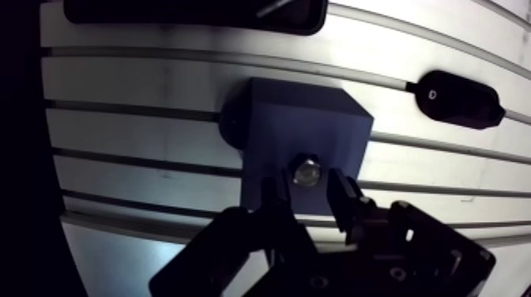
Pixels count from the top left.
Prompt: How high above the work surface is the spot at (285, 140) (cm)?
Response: approx. 7.3 centimeters

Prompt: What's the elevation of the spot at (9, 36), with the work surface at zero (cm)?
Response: approx. 2.0 centimeters

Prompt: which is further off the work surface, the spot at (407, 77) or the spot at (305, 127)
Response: the spot at (305, 127)

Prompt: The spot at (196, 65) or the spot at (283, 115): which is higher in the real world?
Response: the spot at (283, 115)

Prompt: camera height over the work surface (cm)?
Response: approx. 23.4 centimeters

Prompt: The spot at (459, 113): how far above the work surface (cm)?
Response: approx. 3.0 centimeters

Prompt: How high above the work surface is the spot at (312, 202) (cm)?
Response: approx. 7.6 centimeters

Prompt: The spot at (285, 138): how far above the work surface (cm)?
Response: approx. 7.3 centimeters

